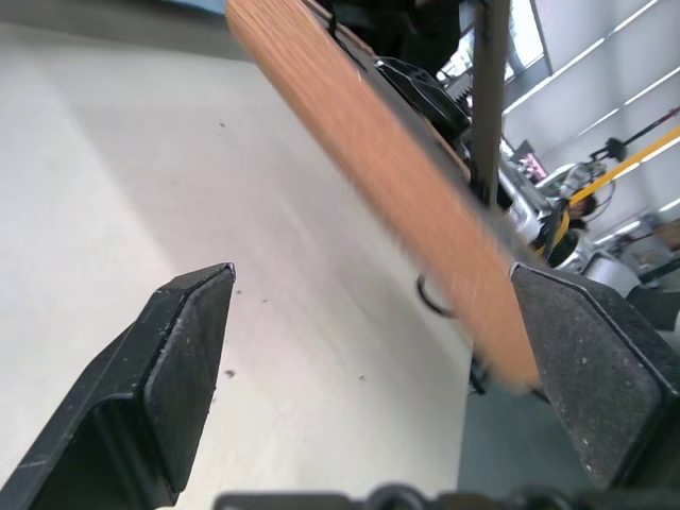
Can you tell how far the spot at (117, 428) is from the camera? In centimetres, please. Number only. 6.0
Is distance camera to the spot at (67, 205) smaller than 40 cm? yes
Report the depth value at the spot at (169, 316). In centimetres, please. Number only. 7.2
What's nearer the camera in this picture, the spot at (13, 148) or the spot at (406, 357)? spot at (13, 148)
How far is the spot at (303, 404) from me, looking through this camera? In centimetres, please. Number only. 23.7
Could you tell me how far apart the spot at (169, 316) and the spot at (67, 205) really are? In centimetres, please. Number only. 16.0
need distance the spot at (303, 404) to the spot at (401, 347)
In centimetres, please. Number only. 13.0
